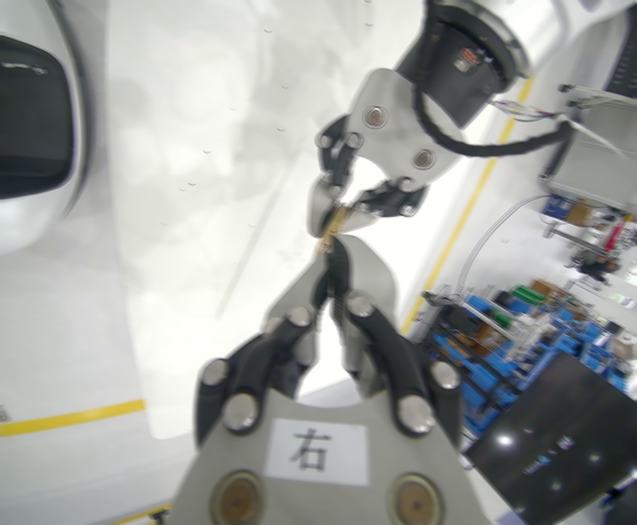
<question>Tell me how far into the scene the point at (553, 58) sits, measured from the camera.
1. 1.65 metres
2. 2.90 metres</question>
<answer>1. 1.65 metres</answer>
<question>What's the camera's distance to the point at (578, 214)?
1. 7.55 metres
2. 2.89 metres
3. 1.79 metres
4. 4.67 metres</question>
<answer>2. 2.89 metres</answer>
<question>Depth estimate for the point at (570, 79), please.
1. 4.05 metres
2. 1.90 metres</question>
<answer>2. 1.90 metres</answer>
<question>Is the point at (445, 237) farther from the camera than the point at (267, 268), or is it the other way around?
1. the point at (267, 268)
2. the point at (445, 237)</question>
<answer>2. the point at (445, 237)</answer>
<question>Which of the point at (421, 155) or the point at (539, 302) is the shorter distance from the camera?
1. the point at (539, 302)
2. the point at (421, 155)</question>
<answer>2. the point at (421, 155)</answer>
